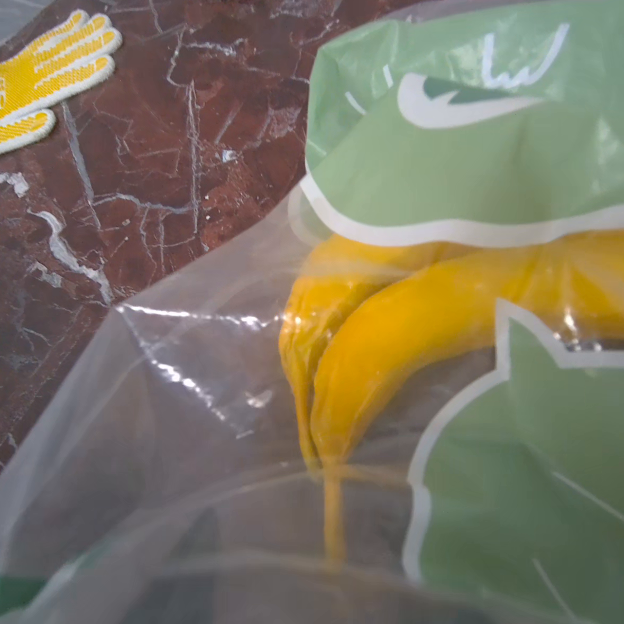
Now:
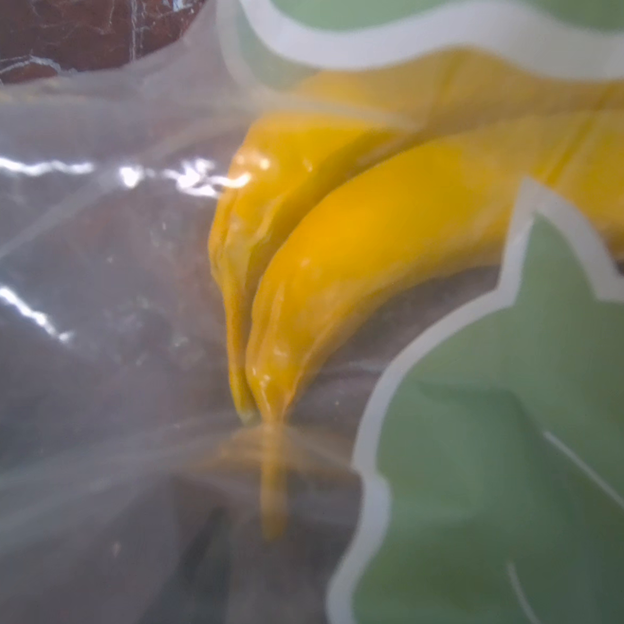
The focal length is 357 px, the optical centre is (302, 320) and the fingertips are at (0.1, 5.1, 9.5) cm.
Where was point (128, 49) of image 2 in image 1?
[190, 189]
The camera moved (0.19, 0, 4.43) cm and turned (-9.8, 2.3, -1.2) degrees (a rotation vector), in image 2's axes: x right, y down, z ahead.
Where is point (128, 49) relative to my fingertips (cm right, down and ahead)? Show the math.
Match in image 1: (190, 189)
Lens distortion: small, but non-square pixels can throw off triangulation
Depth by eye ≈ 17.0 cm
Right of the camera ≈ -8.3 cm
Down from the camera ≈ -12.0 cm
Offset = (right, down, depth) − fingertips = (-8.3, -12.0, 17.0) − (0.1, 5.1, 9.5) = (-8.4, -17.1, 7.5) cm
Would closing now pinch that exact spot? no
